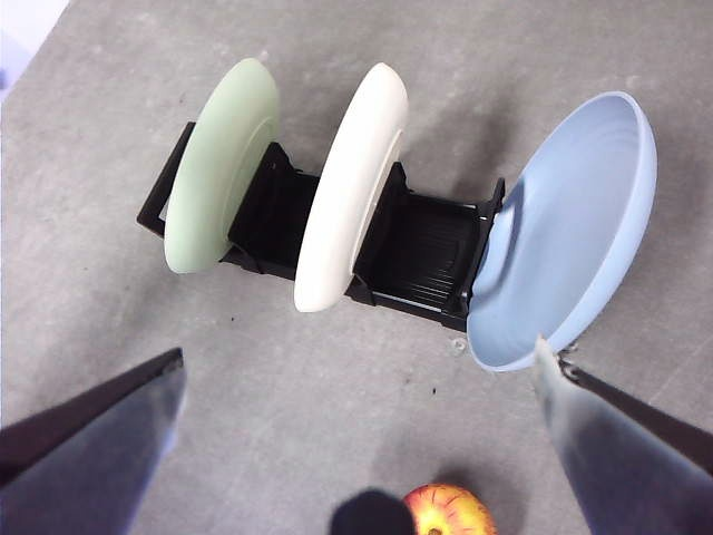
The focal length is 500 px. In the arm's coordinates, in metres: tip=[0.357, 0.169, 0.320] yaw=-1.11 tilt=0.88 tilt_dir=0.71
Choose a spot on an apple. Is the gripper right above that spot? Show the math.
Apple: pixel (443, 509)
Where the gripper would land: (467, 468)
Gap right in the picture ≈ -0.012 m
Gap up in the picture ≈ -0.030 m
Picture right, in the arm's axes = (cos(yaw), sin(yaw)) = (cos(-1.11), sin(-1.11)) = (0.445, -0.896)
Picture up, in the arm's axes = (-sin(yaw), cos(yaw)) = (0.896, 0.445)
Move = gap right × picture right + gap up × picture up = -0.012 × (0.445, -0.896) + (-0.030) × (0.896, 0.445) = (-0.032, -0.003) m
Goal = tip + move = (0.357, 0.169) + (-0.032, -0.003) = (0.325, 0.166) m
Length of the move = √((-0.032)² + (-0.003)²) = 0.032 m
Lined up (within 0.02 m)? 0.032 ≥ 0.02, so no
